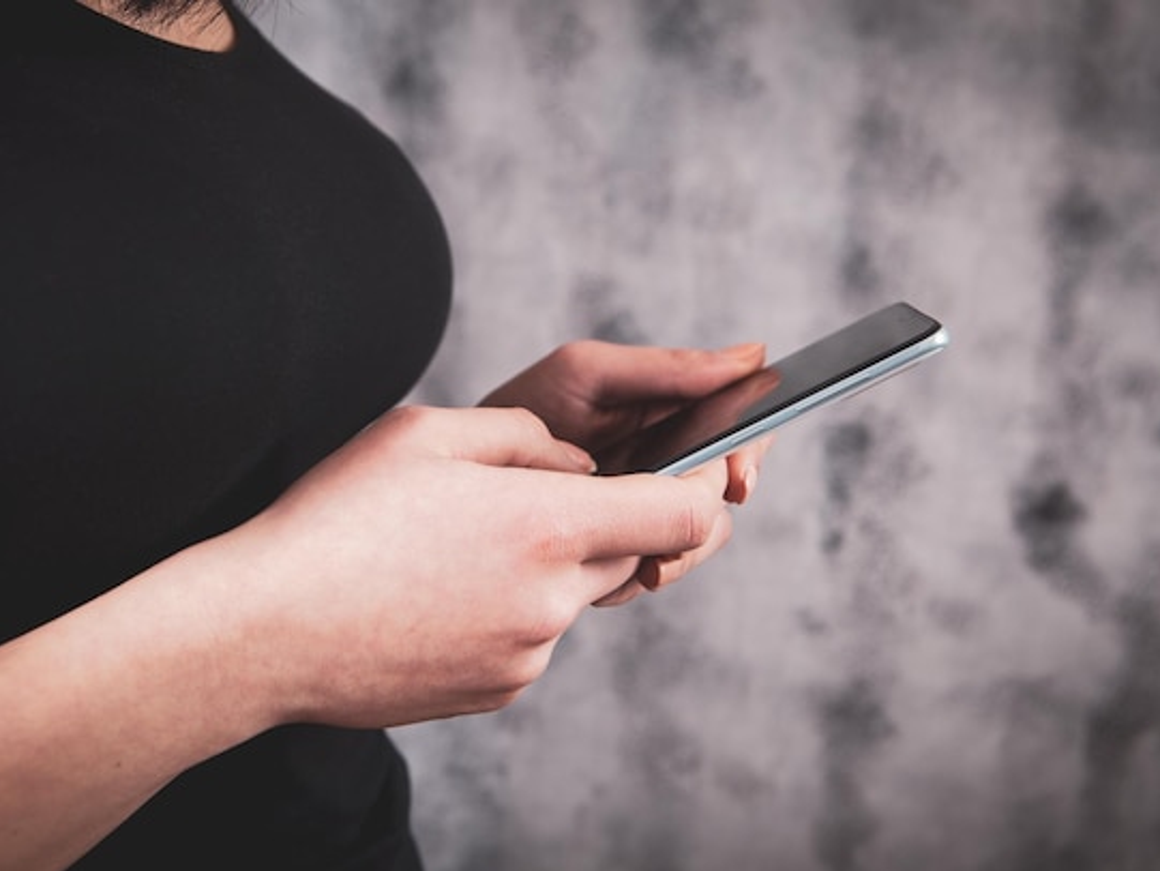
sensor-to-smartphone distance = 476mm
